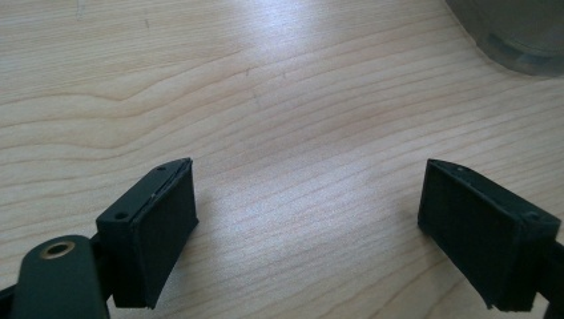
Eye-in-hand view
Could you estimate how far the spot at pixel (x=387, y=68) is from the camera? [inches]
5.4 inches
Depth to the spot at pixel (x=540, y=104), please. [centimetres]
12.6 centimetres
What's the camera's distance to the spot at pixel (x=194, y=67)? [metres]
0.136 metres
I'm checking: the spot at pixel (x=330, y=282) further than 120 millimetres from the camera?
no
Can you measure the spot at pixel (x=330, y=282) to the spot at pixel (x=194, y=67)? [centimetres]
11.0 centimetres
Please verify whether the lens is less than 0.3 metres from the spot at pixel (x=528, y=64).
yes
